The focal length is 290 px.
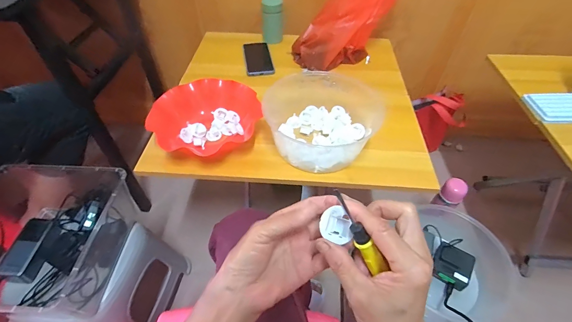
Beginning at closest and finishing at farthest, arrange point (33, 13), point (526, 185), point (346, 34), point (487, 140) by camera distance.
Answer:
point (33, 13) < point (346, 34) < point (526, 185) < point (487, 140)

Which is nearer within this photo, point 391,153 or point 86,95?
point 391,153

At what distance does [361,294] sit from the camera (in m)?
0.23

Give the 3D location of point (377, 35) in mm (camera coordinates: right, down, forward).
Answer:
(317, -433, 1015)

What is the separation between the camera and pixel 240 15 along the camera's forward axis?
100.7cm

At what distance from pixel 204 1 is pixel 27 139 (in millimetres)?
641

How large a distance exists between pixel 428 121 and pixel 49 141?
1.20 meters

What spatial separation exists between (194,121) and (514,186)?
42.14 inches

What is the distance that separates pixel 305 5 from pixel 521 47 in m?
0.74

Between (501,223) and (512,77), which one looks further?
(501,223)

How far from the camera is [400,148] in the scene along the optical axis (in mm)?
622

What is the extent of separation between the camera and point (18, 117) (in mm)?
672

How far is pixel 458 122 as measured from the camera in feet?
3.61

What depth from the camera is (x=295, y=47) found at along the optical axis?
83.5 cm

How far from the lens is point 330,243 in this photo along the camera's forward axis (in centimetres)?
24.9

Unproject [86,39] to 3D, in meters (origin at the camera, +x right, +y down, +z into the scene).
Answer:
(-0.535, -0.325, 0.786)

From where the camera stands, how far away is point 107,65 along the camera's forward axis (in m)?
0.85

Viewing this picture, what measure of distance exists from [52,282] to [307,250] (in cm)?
63.8

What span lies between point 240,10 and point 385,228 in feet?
3.21

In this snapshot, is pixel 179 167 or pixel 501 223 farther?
pixel 501 223

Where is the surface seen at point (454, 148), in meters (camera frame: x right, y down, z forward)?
(0.763, -0.055, 1.326)

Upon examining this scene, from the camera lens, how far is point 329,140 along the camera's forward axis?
2.024ft

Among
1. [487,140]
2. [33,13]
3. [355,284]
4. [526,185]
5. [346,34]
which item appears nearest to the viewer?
[355,284]
